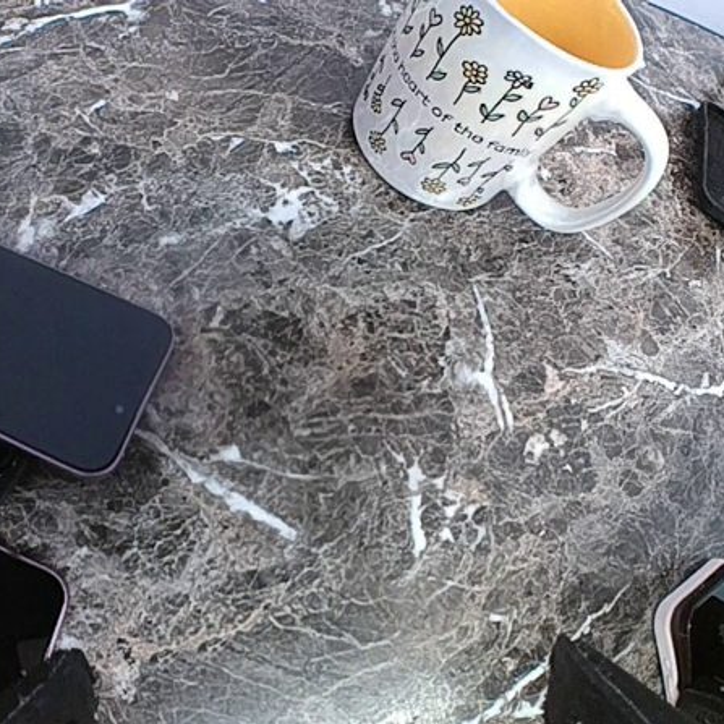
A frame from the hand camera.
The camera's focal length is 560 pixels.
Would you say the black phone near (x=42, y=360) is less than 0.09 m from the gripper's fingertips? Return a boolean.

false

